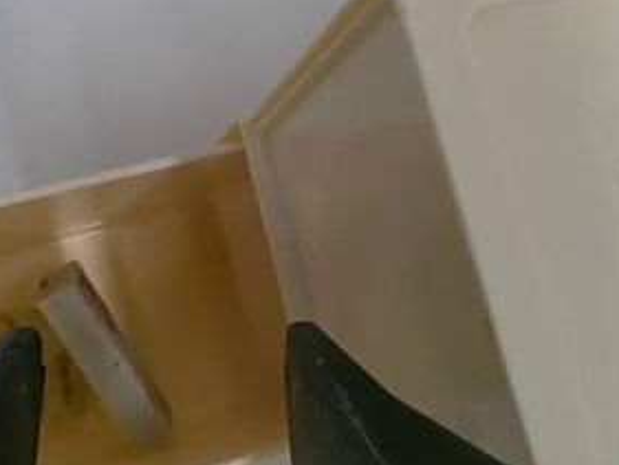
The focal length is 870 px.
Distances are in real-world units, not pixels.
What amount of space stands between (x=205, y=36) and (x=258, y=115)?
197mm

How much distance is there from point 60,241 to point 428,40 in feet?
0.507

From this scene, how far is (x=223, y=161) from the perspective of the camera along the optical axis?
21.6 centimetres

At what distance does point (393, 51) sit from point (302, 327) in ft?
0.150

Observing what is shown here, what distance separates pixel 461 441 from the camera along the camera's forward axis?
0.096 meters

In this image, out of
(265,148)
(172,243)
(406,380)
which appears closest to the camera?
(406,380)

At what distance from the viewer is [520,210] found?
0.132 metres

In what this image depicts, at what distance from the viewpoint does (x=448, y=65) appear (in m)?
0.132

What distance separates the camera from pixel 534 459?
0.412 feet

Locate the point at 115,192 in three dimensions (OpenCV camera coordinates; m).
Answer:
(-0.049, -0.010, 0.215)

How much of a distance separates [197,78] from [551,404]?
27.5cm

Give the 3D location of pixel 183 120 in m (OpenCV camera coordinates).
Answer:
(-0.054, -0.048, 0.368)

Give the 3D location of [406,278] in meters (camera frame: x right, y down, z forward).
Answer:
(0.016, 0.008, 0.148)

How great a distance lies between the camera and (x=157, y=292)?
0.868ft

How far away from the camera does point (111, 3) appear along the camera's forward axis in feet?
1.203

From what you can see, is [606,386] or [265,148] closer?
[606,386]

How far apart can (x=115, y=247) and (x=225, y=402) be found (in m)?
0.058

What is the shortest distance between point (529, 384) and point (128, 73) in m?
0.274

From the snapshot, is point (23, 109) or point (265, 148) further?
point (23, 109)

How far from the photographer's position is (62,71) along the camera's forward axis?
1.161 feet

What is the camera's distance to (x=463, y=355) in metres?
0.136

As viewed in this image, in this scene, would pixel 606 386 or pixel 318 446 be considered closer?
pixel 318 446

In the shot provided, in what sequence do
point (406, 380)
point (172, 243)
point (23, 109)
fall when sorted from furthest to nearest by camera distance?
1. point (23, 109)
2. point (172, 243)
3. point (406, 380)
